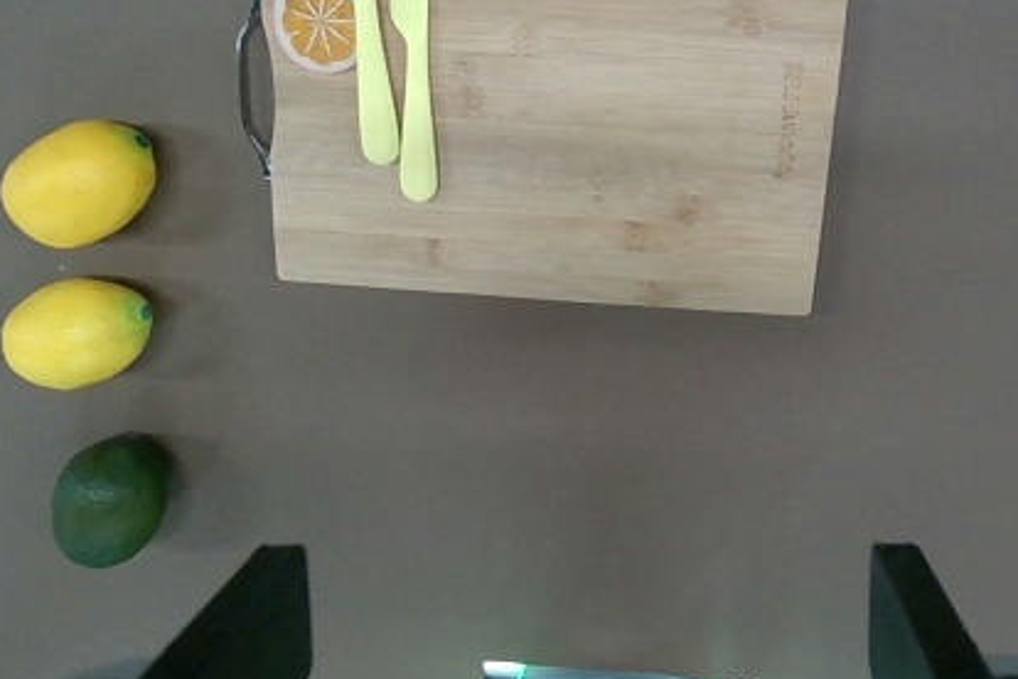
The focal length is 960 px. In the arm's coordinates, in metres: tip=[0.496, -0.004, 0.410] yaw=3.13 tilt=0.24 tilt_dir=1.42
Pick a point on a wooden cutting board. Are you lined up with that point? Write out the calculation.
Wooden cutting board: pixel (635, 52)
Going straight down, the gripper lands at: (655, 90)
Offset right in the picture ≈ -0.011 m
Offset up in the picture ≈ 0.022 m
Picture right, in the arm's axes = (cos(yaw), sin(yaw)) = (cos(3.13), sin(3.13)) = (-1.000, 0.012)
Picture up, in the arm's axes = (-sin(yaw), cos(yaw)) = (-0.012, -1.000)
Move = offset right * picture right + offset up * picture up = -0.011 * (-1.000, 0.012) + 0.022 * (-0.012, -1.000) = (0.011, -0.022) m
Target = tip + move = (0.496, -0.004) + (0.011, -0.022) = (0.507, -0.026) m
Length of the move = sqrt(0.011^2 + (-0.022)^2) = 0.025 m
Lined up (within 0.02 m)? 0.025 >= 0.02, so no
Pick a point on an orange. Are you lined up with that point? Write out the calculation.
Orange: pixel (313, 8)
Going straight down, the gripper lands at: (655, 90)
Offset right in the picture ≈ -0.189 m
Offset up in the picture ≈ 0.051 m
Picture right, in the arm's axes = (cos(yaw), sin(yaw)) = (cos(3.13), sin(3.13)) = (-1.000, 0.012)
Picture up, in the arm's axes = (-sin(yaw), cos(yaw)) = (-0.012, -1.000)
Move = offset right * picture right + offset up * picture up = -0.189 * (-1.000, 0.012) + 0.051 * (-0.012, -1.000) = (0.188, -0.053) m
Target = tip + move = (0.496, -0.004) + (0.188, -0.053) = (0.684, -0.057) m
Length of the move = sqrt(0.188^2 + (-0.053)^2) = 0.195 m
Lined up (within 0.02 m)? 0.195 >= 0.02, so no
